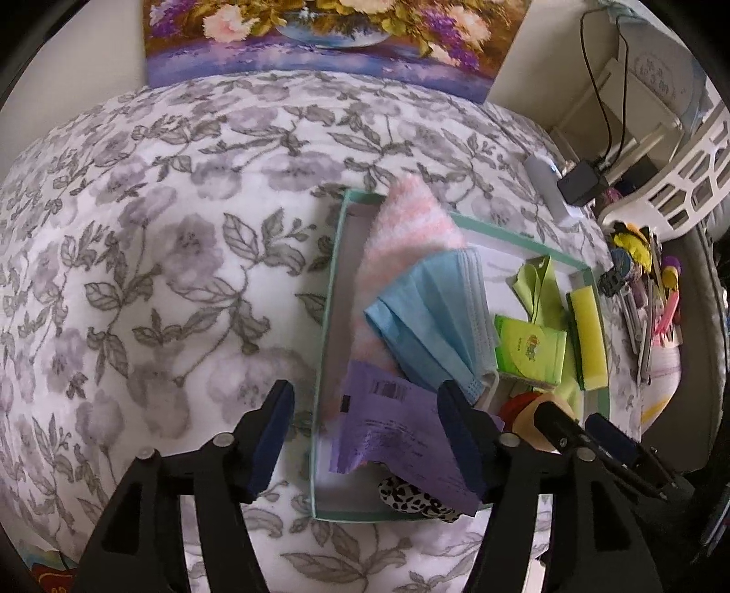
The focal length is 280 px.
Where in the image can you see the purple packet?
(392, 433)

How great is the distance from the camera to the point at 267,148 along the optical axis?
0.783 ft

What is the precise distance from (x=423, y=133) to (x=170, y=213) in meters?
0.30

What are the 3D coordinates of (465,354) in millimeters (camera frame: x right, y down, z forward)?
(59, 24, 154)

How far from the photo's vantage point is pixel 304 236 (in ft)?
0.71

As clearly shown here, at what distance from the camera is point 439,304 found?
0.15 meters

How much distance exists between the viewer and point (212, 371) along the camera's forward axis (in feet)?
0.57

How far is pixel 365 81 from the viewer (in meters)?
0.32

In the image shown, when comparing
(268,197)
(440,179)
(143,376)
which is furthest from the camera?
(440,179)

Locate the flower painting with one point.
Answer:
[337, 41]

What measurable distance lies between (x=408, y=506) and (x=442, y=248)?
0.16 metres

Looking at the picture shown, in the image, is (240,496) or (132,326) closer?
(240,496)

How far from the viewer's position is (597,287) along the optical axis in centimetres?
29.1

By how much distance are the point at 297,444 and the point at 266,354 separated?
0.216ft

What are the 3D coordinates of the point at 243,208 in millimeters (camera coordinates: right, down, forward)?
(-103, -90, 214)

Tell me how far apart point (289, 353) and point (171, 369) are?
0.09m

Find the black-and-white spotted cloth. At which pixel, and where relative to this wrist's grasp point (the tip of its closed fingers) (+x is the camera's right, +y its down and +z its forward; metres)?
[410,497], offset (0.027, 0.069, 0.002)

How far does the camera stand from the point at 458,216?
22.2 cm

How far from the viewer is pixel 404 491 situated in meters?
0.14

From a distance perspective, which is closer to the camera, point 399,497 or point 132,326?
point 399,497
